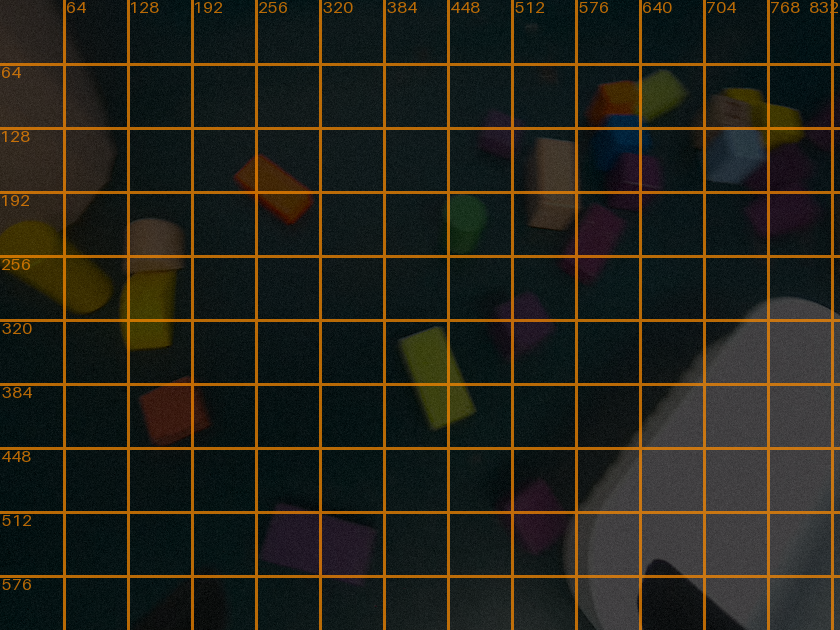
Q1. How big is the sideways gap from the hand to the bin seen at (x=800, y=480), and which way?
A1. 264 mm right

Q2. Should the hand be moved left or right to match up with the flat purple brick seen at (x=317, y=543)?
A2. left

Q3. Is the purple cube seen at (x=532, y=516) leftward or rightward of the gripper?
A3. right

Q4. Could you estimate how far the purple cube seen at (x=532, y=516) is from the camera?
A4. about 245 mm

